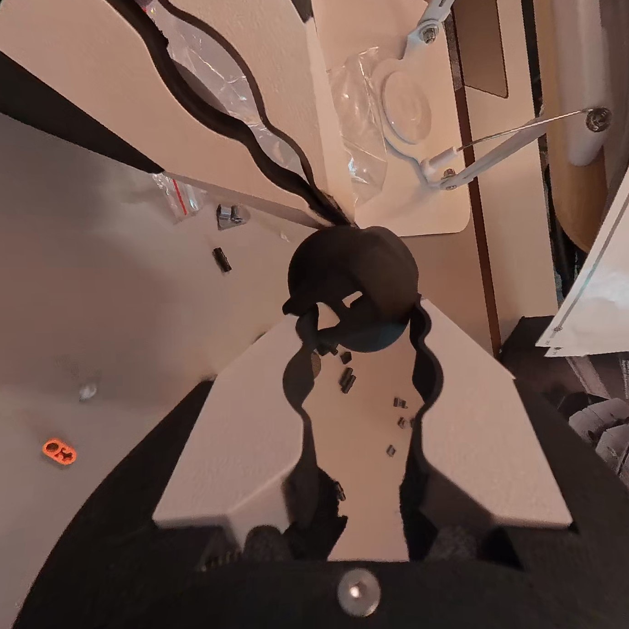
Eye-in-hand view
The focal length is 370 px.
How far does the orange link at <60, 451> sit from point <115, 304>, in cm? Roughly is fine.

8

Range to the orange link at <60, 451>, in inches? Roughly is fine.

8

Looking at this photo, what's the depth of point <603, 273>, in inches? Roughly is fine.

7

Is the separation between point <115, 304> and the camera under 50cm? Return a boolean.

true

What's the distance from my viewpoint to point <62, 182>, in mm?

219

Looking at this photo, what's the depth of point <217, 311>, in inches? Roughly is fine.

10

